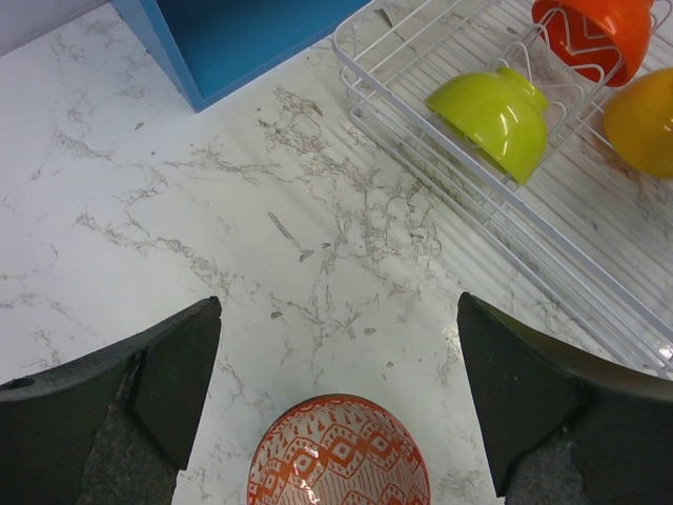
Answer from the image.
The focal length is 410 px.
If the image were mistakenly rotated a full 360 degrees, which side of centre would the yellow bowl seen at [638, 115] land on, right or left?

Right

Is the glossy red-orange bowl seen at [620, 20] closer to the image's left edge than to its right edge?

No

